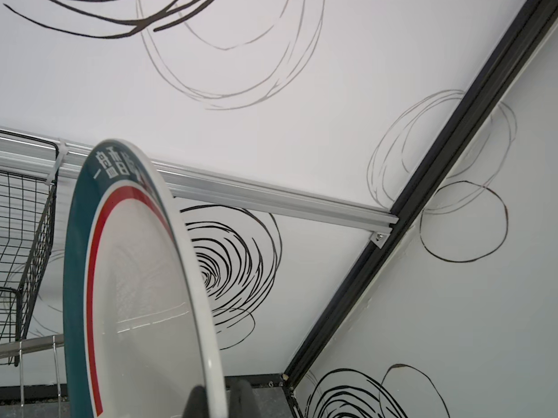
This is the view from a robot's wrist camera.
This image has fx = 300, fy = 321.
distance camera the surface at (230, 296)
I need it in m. Roughly 0.544 m.
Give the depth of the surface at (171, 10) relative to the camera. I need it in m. Roughly 0.298 m.
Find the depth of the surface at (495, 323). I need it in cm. Roughly 45.3 cm.
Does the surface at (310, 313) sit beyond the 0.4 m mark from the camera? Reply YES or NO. YES.
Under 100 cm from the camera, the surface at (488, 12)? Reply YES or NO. YES.
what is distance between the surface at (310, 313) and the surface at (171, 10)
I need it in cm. Roughly 56.1 cm.
